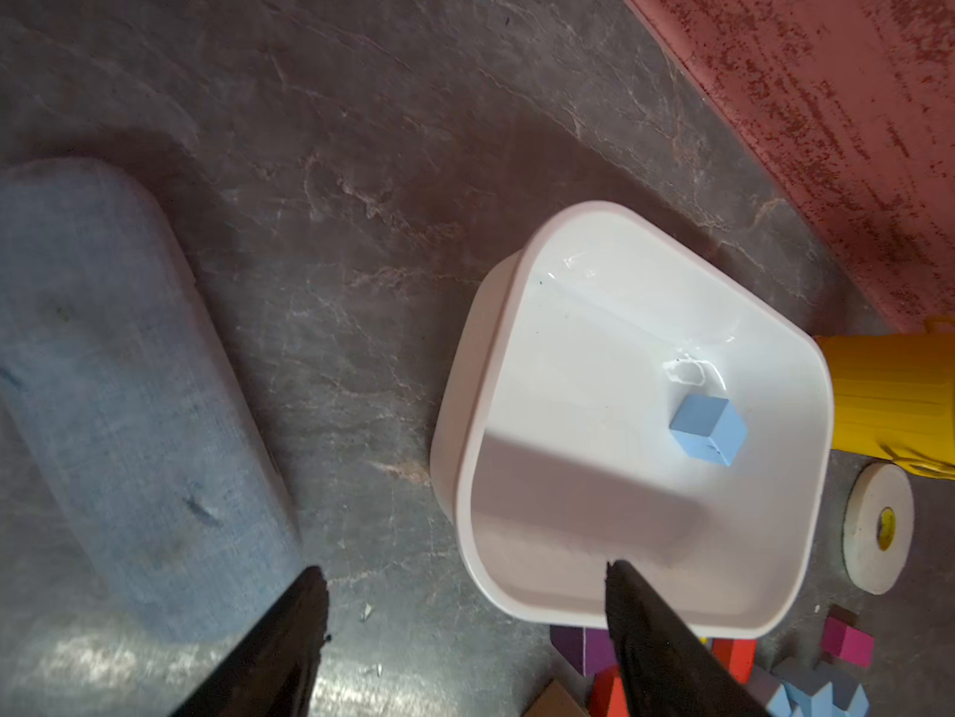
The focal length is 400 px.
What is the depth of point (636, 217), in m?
0.18
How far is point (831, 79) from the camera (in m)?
0.27
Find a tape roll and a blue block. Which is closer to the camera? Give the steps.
Tape roll: at (880, 505), depth ≈ 40.0 cm
Blue block: at (708, 428), depth ≈ 25.8 cm
Comparison: 25.8 < 40.0
Answer: blue block
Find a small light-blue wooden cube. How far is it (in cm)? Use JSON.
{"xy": [852, 695], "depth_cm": 34.9}
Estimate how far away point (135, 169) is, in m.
0.15
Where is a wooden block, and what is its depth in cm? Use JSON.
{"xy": [848, 643], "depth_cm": 37.2}
